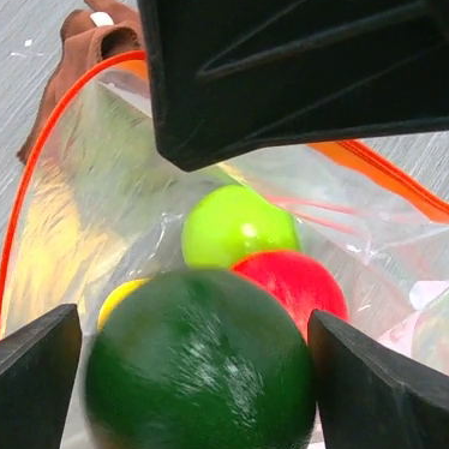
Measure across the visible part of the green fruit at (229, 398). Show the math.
True span ~ 6.2 cm
Opposite edges: (84, 398), (315, 398)
Apparent span = 315 - 84 = 231 px
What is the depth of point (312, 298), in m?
0.238
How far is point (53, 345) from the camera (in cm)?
12.2
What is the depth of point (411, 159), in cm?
36.6
